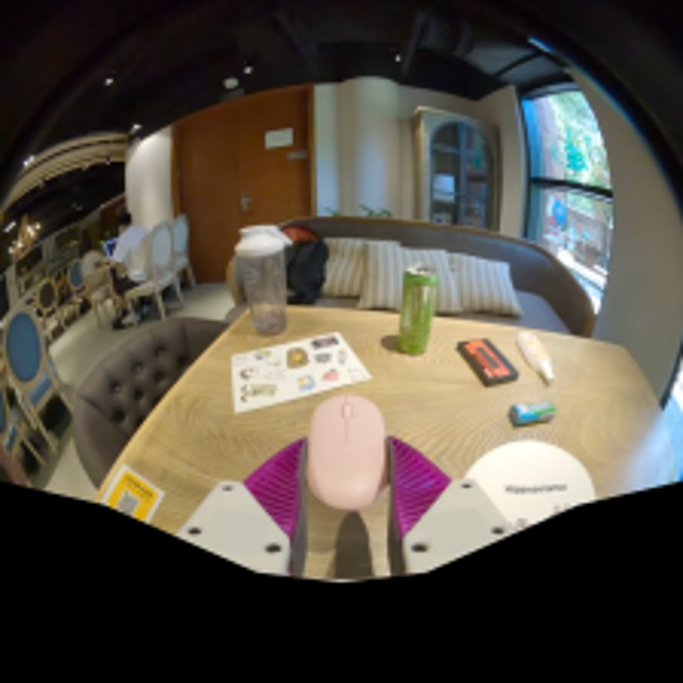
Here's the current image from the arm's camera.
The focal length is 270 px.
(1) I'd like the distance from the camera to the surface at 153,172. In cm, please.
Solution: 228.9 cm
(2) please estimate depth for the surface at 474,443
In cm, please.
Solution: 29.8 cm
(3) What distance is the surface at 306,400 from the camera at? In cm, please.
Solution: 38.0 cm
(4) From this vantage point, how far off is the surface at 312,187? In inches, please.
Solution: 98.9 in
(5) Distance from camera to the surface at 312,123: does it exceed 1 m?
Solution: yes
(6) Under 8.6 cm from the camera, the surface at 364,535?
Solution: no
